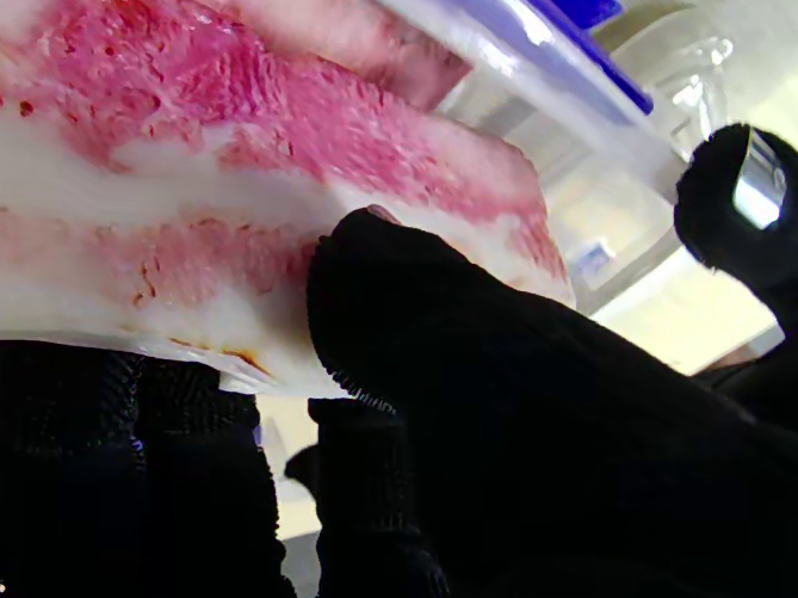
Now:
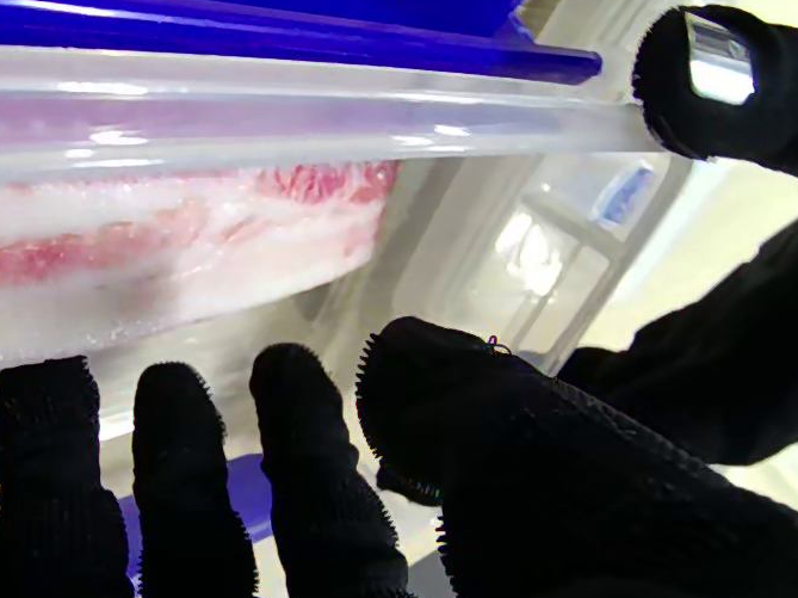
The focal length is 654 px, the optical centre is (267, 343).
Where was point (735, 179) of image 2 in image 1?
[652, 301]
